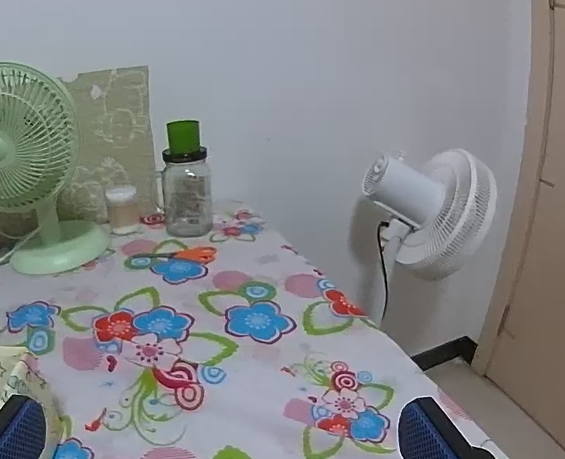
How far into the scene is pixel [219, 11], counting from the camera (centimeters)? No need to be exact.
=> ~73 centimeters
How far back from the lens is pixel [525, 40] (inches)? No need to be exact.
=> ~42 inches
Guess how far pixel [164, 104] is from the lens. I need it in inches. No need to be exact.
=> ~30 inches
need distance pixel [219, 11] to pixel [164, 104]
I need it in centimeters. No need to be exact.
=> ~20 centimeters
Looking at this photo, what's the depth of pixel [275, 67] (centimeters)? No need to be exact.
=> ~82 centimeters
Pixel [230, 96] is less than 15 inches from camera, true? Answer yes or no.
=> no
